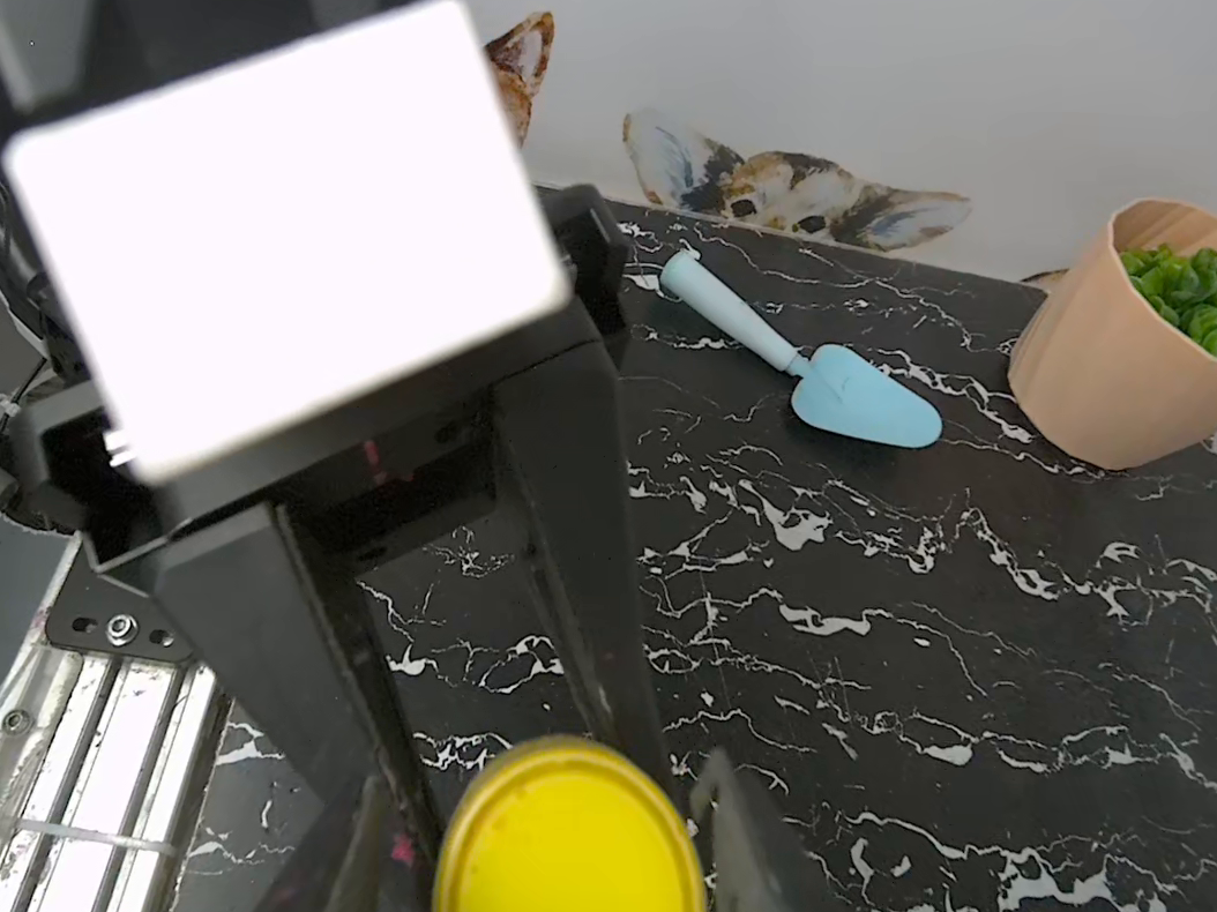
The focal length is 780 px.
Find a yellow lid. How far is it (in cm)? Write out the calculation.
Location: (570, 883)
Endpoints: (434, 895), (703, 895)
Span in the image = 703 - 434 = 269 px
True span ≈ 3.2 cm
Depth = focal length · true span / span in the image = 780 · 3.2 / 269 = 9.3 cm
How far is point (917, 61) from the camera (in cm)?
53.4
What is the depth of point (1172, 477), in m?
0.53
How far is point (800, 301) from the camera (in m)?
0.56
